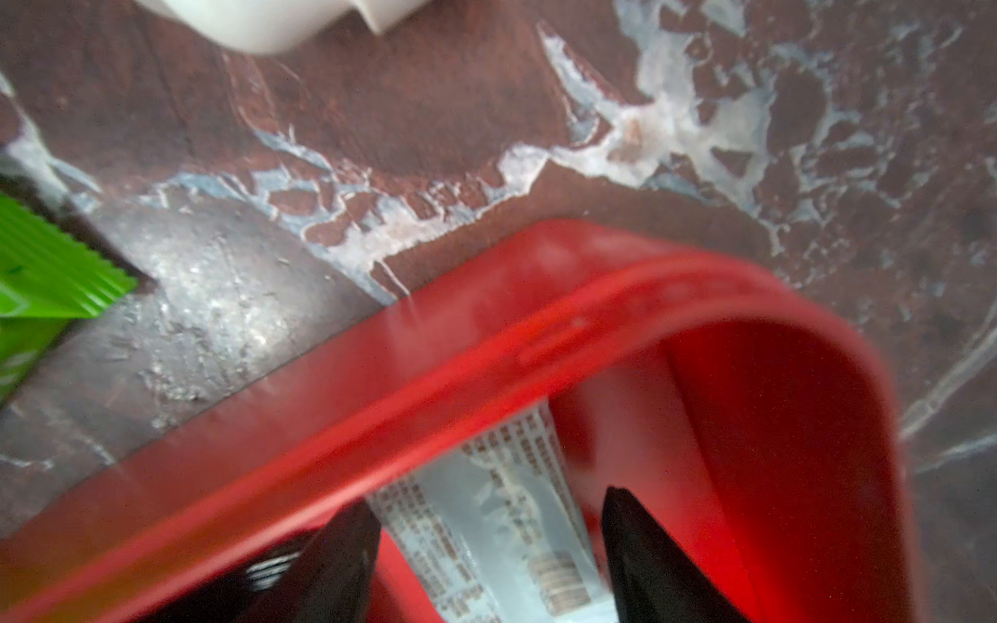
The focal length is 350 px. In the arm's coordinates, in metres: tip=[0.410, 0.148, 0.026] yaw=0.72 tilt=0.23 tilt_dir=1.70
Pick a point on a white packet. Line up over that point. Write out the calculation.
White packet: at (512, 512)
Going straight down, the gripper lands at: (492, 506)
Offset right in the image ≈ 0.005 m
Offset up in the image ≈ 0.005 m
Image right, in the arm's axes = (cos(yaw), sin(yaw)) = (cos(0.72), sin(0.72)) = (0.752, 0.659)
Image up, in the arm's axes = (-sin(yaw), cos(yaw)) = (-0.659, 0.752)
Move = offset right × image right + offset up × image up = 0.005 × (0.752, 0.659) + 0.005 × (-0.659, 0.752) = (0.000, 0.007) m
Target = tip + move = (0.410, 0.148) + (0.000, 0.007) = (0.410, 0.155) m
Distance to move = √(0.000² + 0.007²) = 0.007 m
Lined up before moving (within 0.02 m)? 0.007 < 0.02, so yes
